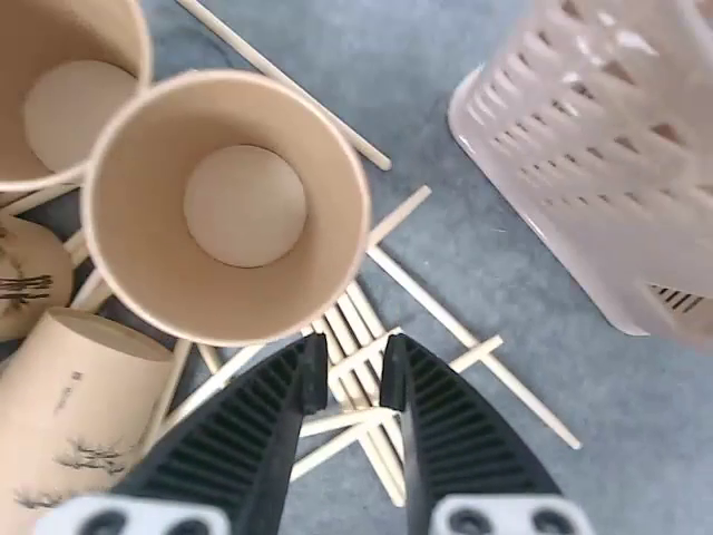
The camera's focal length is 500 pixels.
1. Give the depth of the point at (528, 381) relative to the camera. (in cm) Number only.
24.1
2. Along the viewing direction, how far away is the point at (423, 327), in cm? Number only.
23.8
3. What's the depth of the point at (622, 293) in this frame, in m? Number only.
0.207
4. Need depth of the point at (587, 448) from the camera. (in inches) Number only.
9.6
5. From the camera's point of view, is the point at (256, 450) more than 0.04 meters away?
Yes
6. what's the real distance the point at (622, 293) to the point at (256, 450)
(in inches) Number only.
6.7
